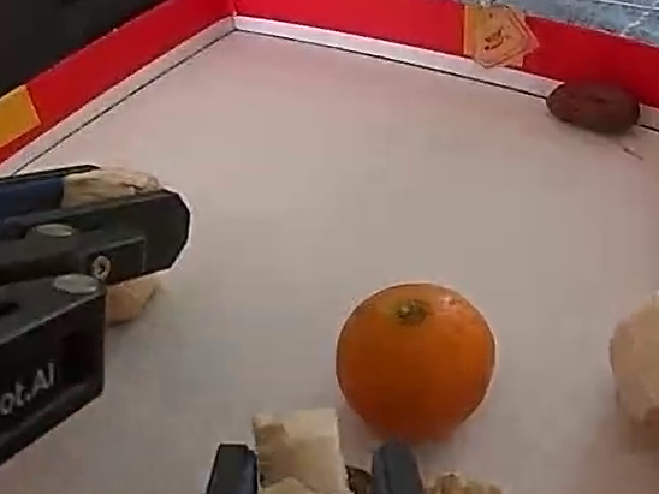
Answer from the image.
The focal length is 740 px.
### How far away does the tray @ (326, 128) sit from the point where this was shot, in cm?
about 25.4 cm

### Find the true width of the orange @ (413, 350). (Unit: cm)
about 3.1 cm

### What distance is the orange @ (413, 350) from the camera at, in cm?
about 13.9 cm

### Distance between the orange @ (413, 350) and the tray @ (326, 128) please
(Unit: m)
about 0.134 m

